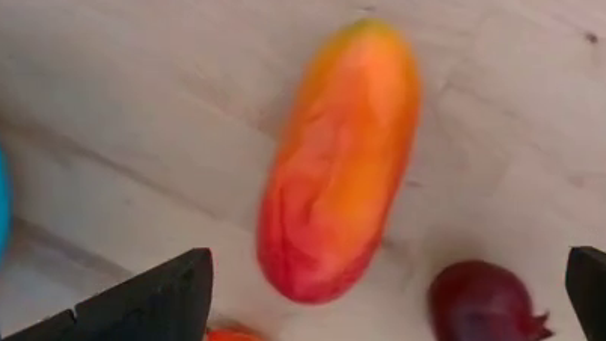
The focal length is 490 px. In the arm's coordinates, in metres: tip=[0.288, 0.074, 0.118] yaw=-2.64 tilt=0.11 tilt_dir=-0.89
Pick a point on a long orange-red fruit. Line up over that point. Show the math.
Long orange-red fruit: pixel (339, 157)
Where the gripper would land: (374, 187)
Error right in the image ≈ -0.013 m
Error up in the image ≈ 0.010 m
Image right, in the arm's axes = (cos(yaw), sin(yaw)) = (cos(-2.64), sin(-2.64)) = (-0.877, -0.481)
Image up, in the arm's axes = (-sin(yaw), cos(yaw)) = (0.481, -0.877)
Move = error right × image right + error up × image up = -0.013 × (-0.877, -0.481) + 0.010 × (0.481, -0.877) = (0.016, -0.003) m
Target = tip + move = (0.288, 0.074) + (0.016, -0.003) = (0.304, 0.071) m
Distance to move = √(0.016² + (-0.003)²) = 0.016 m
Lined up already (within 0.02 m)? 0.016 < 0.02, so yes
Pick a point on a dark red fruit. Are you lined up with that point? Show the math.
Dark red fruit: pixel (484, 313)
Where the gripper would land: (374, 187)
Error right in the image ≈ 0.048 m
Error up in the image ≈ -0.060 m
Image right, in the arm's axes = (cos(yaw), sin(yaw)) = (cos(-2.64), sin(-2.64)) = (-0.877, -0.481)
Image up, in the arm's axes = (-sin(yaw), cos(yaw)) = (0.481, -0.877)
Move = error right × image right + error up × image up = 0.048 × (-0.877, -0.481) + (-0.060) × (0.481, -0.877) = (-0.071, 0.030) m
Target = tip + move = (0.288, 0.074) + (-0.071, 0.030) = (0.217, 0.104) m
Distance to move = √((-0.071)² + 0.030²) = 0.077 m
Lined up (within 0.02 m)? 0.077 ≥ 0.02, so no
